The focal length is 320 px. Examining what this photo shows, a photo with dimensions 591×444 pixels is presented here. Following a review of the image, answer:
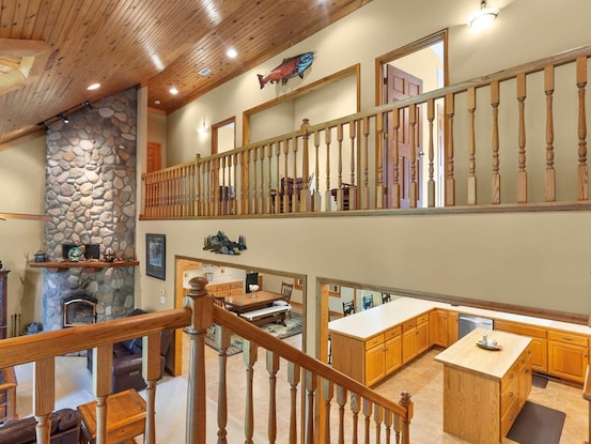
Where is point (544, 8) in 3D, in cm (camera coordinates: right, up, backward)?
(236, 202, -301)

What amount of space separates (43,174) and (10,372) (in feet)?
13.1

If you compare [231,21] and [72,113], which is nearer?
[231,21]

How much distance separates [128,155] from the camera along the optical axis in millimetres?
6917

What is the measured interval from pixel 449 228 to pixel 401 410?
1.41 meters

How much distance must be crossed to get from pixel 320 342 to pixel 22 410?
461 cm

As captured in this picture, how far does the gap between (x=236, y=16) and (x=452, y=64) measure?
10.3 feet

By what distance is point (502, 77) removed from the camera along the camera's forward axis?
215 cm

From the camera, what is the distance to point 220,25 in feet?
16.4

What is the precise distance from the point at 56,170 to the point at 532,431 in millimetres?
8875

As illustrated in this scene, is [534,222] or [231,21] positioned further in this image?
[231,21]

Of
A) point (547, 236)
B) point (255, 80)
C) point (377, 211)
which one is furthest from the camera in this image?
point (255, 80)

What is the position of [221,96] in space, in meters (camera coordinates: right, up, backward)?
(-1.53, 2.61, -6.76)

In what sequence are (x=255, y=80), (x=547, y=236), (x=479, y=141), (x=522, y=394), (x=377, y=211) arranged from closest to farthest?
1. (x=547, y=236)
2. (x=377, y=211)
3. (x=479, y=141)
4. (x=522, y=394)
5. (x=255, y=80)

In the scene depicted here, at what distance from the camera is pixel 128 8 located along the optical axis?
10.2 feet

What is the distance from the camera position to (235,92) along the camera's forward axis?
21.1 ft

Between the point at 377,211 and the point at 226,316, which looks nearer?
the point at 226,316

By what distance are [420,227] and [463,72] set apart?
2.16 meters

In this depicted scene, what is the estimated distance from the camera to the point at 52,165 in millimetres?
6305

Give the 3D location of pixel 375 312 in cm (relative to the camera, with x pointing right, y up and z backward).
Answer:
(157, -177, -623)

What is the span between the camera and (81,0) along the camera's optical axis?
2.62m

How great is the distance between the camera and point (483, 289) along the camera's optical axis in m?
2.19

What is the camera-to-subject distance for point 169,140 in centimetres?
842
